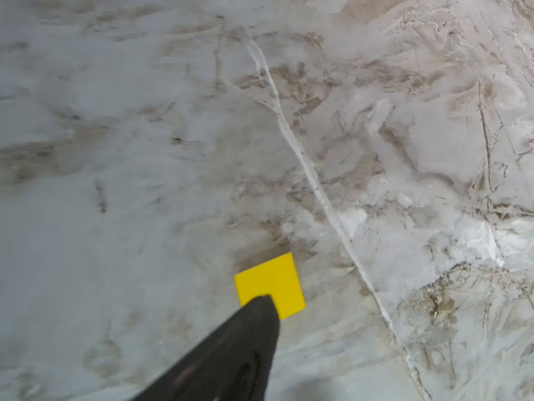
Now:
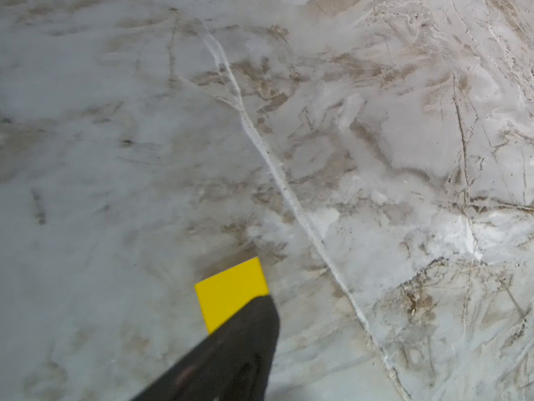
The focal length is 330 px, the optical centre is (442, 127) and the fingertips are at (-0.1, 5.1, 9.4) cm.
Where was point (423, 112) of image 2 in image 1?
[449, 118]
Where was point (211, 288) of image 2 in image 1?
[248, 280]
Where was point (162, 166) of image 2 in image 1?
[207, 163]
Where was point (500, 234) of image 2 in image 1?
[522, 242]
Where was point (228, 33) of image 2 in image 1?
[268, 40]
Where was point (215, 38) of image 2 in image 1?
[257, 44]
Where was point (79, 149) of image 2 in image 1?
[135, 145]
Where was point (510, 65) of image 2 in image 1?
out of view
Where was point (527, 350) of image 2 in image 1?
out of view
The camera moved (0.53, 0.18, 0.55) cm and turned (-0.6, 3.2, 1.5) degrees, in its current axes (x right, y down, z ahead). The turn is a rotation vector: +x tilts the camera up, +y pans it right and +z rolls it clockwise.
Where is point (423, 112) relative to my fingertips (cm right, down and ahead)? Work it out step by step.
Same point in image 1: (449, 118)
Lens distortion: small
Corrected for the turn = (449, 118) rotated by (0.6, -3.2, -1.5) degrees = (430, 115)
Parallax in x = 430 - 423 = 7 px, too small to triangulate
Estimated depth ≈ 26.8 cm
Right of the camera = (x - centre x) · depth / focal length = (423 - 442) · 26.8 / 330 = -1.5 cm
Down from the camera = (y - centre y) · depth / focal length = (112 - 127) · 26.8 / 330 = -1.2 cm
Offset = (right, down, depth) - fingertips = (-1.5, -1.2, 26.8) - (-0.1, 5.1, 9.4) = (-1.4, -6.3, 17.4) cm
Between the fingers? no
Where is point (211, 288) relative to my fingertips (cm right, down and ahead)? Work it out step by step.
Same point in image 1: (248, 280)
Lens distortion: small
Corrected for the turn = (248, 280) rotated by (0.6, -3.2, -1.5) degrees = (228, 287)
Parallax in x = 228 - 211 = 17 px
Pixels from centre = 228 - 442 = -214 px
Depth = (focal length · move right - pixels from centre · move ahead) / parallax = (330 · 0.53 - (-214) · 0.55) / 17 = (174.9 - (-117.7)) / 17 = 292.6 / 17 = 17.2 cm
Right of the camera ≈ -12.1 cm
Down from the camera ≈ 7.8 cm
Offset = (right, down, depth) - fingertips = (-12.1, 7.8, 17.2) - (-0.1, 5.1, 9.4) = (-12.0, 2.7, 7.8) cm
Between the fingers? no
